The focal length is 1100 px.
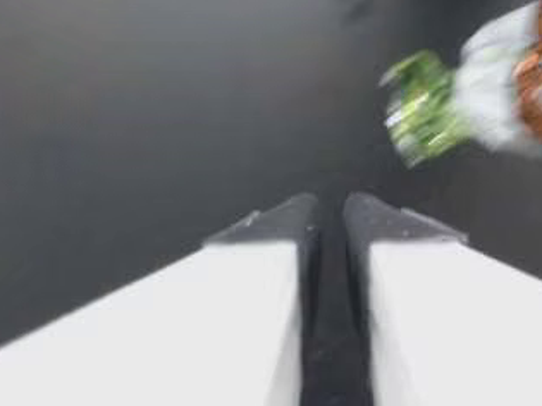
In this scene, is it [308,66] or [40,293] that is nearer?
[40,293]

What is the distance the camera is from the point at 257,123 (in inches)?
15.58

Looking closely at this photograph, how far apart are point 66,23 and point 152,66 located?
42 millimetres

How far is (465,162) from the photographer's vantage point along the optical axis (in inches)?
15.18

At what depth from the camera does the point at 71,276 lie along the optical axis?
1.147 ft

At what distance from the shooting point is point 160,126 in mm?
393

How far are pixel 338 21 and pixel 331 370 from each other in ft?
0.532

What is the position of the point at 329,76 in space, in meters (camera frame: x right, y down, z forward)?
(0.022, -0.048, 0.413)

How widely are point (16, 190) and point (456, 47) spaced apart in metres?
0.175

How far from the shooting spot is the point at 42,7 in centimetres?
43.4

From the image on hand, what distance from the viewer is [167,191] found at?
37.3cm

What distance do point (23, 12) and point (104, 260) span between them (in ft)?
0.422

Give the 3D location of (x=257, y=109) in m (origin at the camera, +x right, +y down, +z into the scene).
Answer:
(-0.005, -0.034, 0.401)

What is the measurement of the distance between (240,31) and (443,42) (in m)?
0.080

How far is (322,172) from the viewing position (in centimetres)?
38.0

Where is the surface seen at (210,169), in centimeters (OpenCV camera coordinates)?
(-2.1, -1.2, 38.0)

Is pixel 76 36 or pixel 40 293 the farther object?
pixel 76 36

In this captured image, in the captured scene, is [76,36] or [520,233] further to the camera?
[76,36]

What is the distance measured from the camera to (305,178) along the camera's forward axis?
1.243 feet

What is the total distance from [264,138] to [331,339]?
3.46 inches

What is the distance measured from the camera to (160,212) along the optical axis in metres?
0.367
